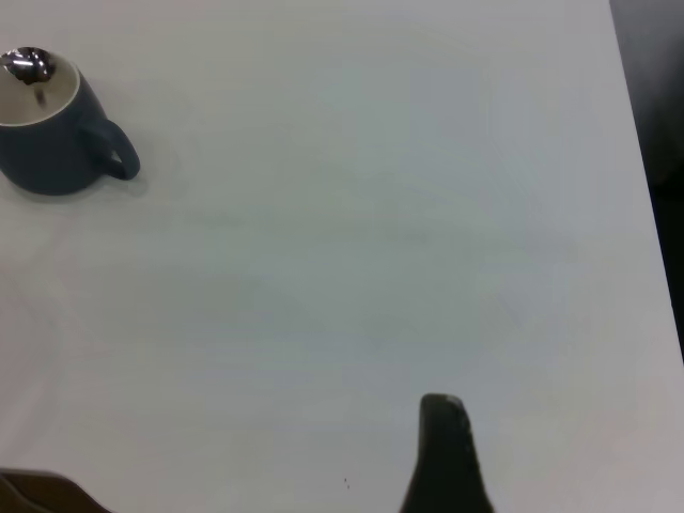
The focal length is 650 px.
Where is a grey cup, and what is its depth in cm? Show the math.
Pixel: (48, 150)
Edge pixels: (70, 62), (70, 193)
Span in pixels = 193 - 62 = 131 px
Physical span: about 11.0 cm
Depth = focal length * physical span / span in pixels = 650 * 11.0 / 131 = 54.6 cm
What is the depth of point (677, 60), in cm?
89.4
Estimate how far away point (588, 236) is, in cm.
54.7
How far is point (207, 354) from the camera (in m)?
0.493
